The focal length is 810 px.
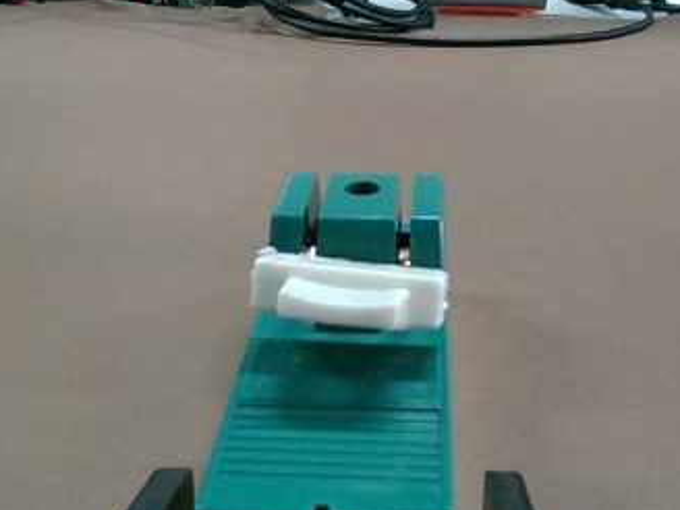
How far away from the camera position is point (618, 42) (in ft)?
1.72

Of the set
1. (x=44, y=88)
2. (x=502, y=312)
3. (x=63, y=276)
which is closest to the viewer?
(x=502, y=312)

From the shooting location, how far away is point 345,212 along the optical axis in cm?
18.9

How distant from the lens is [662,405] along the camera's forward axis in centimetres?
19.6

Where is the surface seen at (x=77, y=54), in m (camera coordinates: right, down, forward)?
(-0.164, -0.126, 0.515)

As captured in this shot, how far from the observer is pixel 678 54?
49.4 cm

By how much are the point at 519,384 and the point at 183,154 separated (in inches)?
8.07

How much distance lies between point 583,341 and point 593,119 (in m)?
0.20

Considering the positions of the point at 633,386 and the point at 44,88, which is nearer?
the point at 633,386

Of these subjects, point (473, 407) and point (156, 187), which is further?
point (156, 187)

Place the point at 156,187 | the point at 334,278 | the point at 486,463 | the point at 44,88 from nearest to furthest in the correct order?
the point at 334,278, the point at 486,463, the point at 156,187, the point at 44,88

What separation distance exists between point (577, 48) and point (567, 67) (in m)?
0.05

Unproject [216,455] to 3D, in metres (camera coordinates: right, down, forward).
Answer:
(-0.022, 0.035, 0.145)

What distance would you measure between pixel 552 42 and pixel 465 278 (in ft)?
1.04

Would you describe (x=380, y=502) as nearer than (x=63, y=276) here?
Yes

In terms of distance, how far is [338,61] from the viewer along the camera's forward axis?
490mm

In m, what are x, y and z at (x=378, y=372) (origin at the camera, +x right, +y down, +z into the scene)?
(0.008, 0.024, 0.162)

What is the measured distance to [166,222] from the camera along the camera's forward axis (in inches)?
11.72

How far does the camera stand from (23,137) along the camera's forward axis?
0.38 m

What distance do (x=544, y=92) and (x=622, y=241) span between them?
17.6 cm

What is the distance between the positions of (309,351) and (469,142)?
8.54 inches

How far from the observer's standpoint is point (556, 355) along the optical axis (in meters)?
0.22

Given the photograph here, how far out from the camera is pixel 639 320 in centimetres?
22.9
